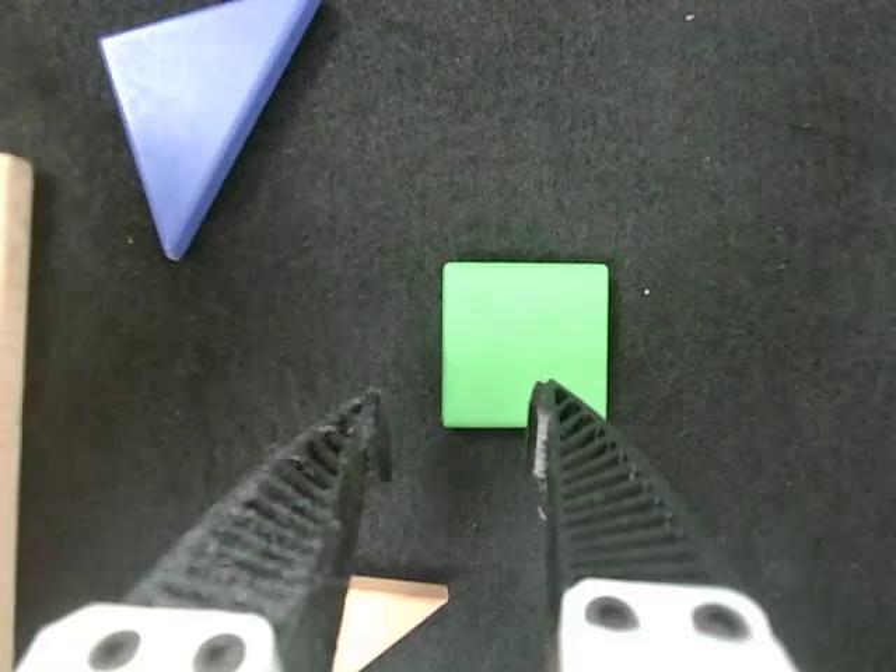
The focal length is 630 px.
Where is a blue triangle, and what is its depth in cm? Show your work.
Position in the image: (202, 91)
Edge pixels: (102, 51), (249, 131)
Apparent span = sqrt((249 - 102)^2 + (131 - 51)^2) = 167 px
Actual span: about 3.4 cm
Distance from the camera = focal length * actual span / apparent span = 630 * 3.4 / 167 = 12.8 cm
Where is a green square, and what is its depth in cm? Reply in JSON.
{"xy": [525, 345], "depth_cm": 13.7}
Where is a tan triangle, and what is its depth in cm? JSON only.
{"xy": [387, 616], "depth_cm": 13.9}
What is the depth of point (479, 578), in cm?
14.4
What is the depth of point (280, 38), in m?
0.136
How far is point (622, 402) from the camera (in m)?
0.144
